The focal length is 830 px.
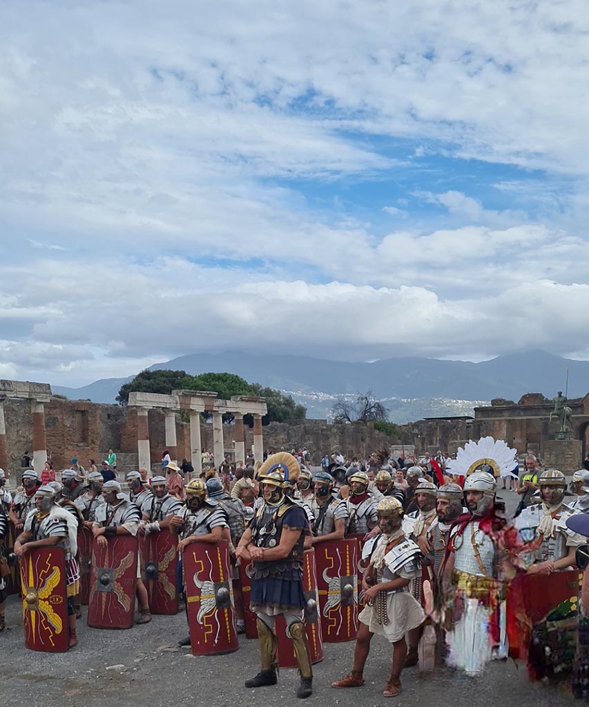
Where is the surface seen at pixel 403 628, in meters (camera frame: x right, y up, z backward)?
(0.83, -2.08, -6.25)

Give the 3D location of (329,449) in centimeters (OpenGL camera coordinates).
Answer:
(257, -703, -6028)

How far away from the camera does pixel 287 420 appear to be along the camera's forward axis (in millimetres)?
72375

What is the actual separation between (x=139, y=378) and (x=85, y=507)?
67.3m

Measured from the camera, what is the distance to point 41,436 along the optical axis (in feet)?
107

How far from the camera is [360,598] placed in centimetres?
783

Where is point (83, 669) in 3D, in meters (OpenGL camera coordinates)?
(-1.98, -2.97, -7.75)

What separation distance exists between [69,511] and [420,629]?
4.39m

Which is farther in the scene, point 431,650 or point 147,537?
point 147,537

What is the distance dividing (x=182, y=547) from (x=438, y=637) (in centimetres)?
263

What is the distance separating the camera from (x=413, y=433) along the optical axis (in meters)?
70.0

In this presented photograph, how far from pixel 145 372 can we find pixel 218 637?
71159 millimetres

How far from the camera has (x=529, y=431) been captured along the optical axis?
6353cm

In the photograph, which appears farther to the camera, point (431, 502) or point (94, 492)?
point (94, 492)

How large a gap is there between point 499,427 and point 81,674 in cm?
5736

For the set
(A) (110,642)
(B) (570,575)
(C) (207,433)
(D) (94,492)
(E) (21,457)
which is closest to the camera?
(B) (570,575)

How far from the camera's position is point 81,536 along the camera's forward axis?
10.4 metres

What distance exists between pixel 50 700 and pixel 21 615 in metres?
3.97

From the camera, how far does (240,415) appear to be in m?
45.4

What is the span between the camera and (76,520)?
8.91 m

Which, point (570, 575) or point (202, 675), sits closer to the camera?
point (570, 575)

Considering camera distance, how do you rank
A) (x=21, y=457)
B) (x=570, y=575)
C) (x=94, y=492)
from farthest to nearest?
(x=21, y=457) > (x=94, y=492) > (x=570, y=575)

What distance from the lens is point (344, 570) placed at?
8.06 meters
